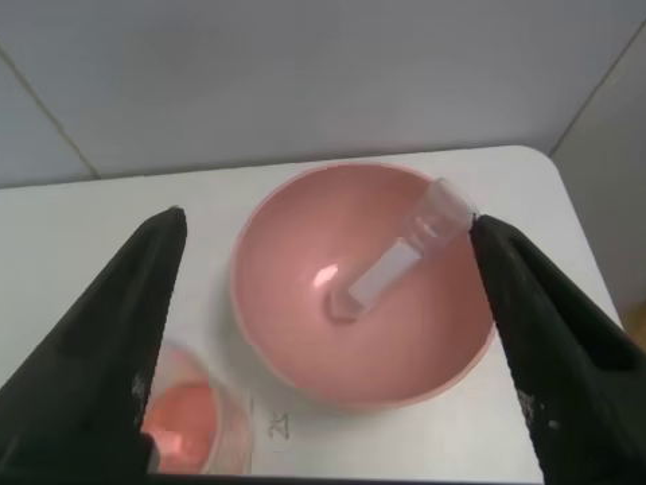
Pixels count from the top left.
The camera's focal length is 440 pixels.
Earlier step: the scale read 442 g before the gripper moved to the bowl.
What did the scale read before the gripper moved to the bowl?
The scale read 442 g.
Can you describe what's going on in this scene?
Two dark gripper fingers reach over a white surface, where a round pink bowl holds a clear tube-like object with a white label. Part of a see-through container with something reddish-orange in it is visible at the lower left. A plain grey backdrop with thin lines stands behind the surface.
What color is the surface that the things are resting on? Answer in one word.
White
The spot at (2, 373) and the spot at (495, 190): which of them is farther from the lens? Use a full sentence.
In this photo, of the spot at (2, 373) and the spot at (495, 190), the more distant one is the spot at (495, 190).
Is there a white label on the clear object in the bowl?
Yes, there is.
